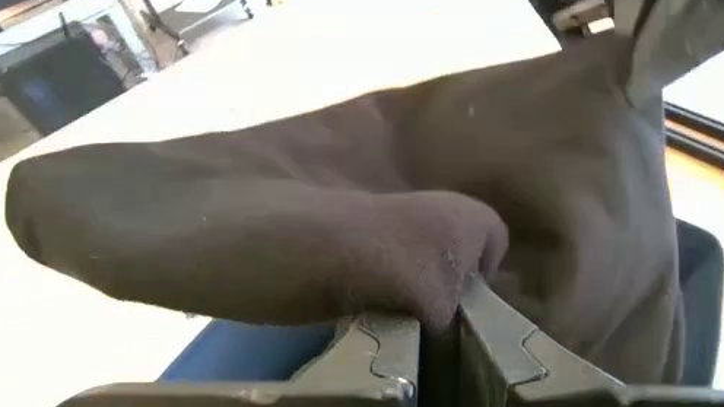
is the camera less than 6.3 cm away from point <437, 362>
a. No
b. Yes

a

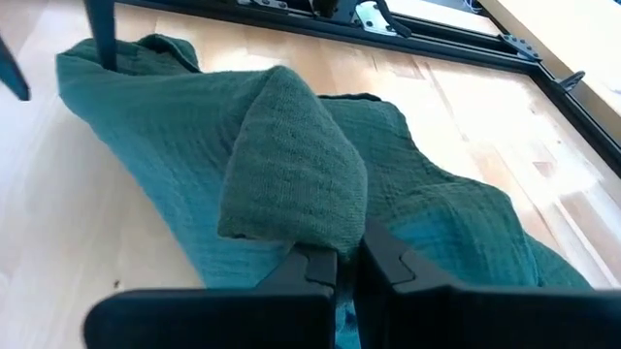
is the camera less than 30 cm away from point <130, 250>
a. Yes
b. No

a

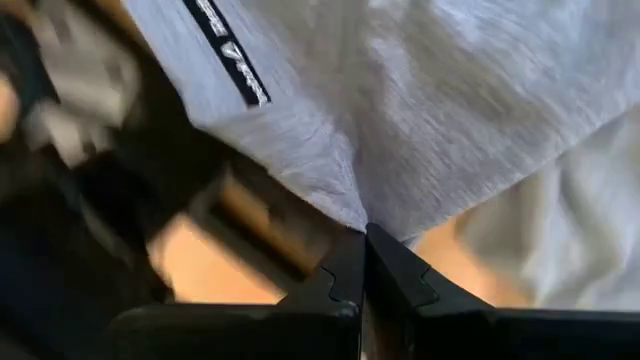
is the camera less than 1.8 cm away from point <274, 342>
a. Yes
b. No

b

